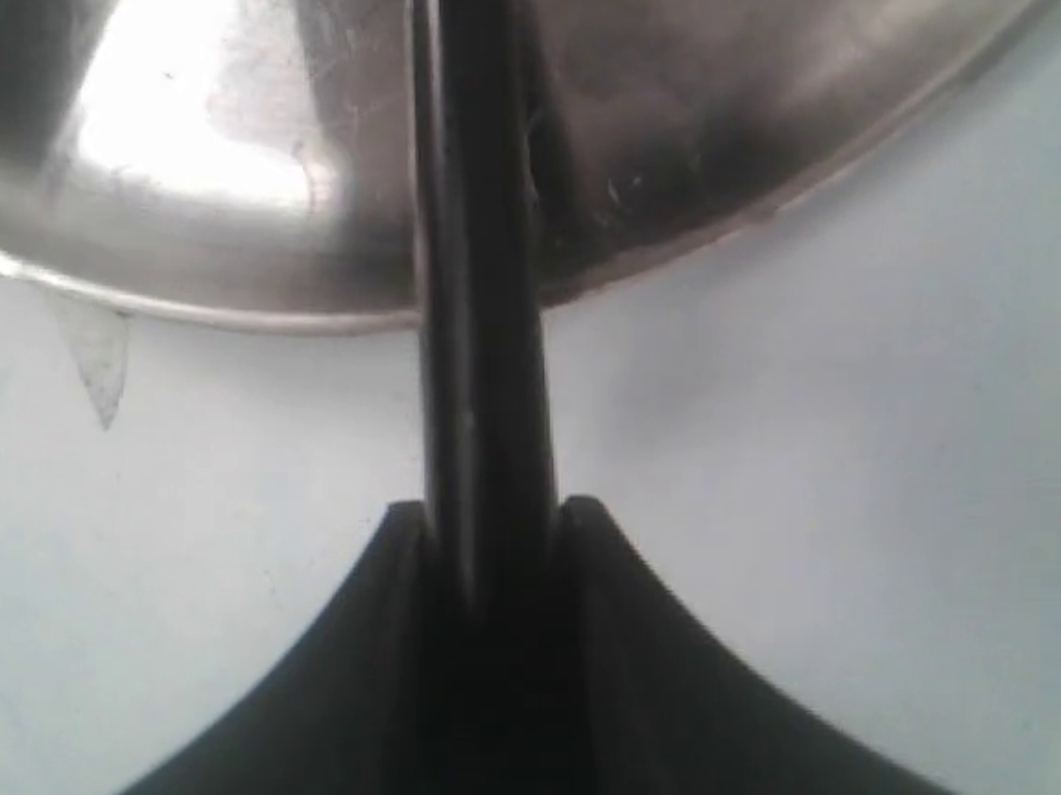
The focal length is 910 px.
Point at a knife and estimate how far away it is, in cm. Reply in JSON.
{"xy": [476, 303], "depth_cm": 10.0}
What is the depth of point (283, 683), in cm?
8.6
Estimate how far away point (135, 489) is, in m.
0.161
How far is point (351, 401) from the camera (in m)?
0.155
